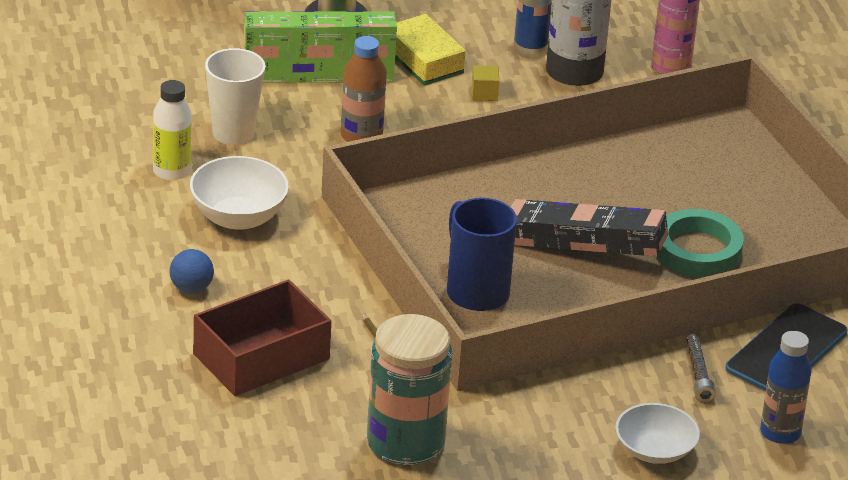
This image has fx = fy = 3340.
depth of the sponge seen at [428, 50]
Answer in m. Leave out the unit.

4.32

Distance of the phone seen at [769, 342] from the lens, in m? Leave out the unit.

3.92

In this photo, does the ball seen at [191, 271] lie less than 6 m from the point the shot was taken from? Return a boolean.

true

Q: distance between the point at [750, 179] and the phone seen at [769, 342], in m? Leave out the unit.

0.33

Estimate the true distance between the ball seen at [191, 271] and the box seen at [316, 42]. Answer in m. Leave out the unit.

0.48

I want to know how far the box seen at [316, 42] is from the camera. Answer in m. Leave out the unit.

4.28

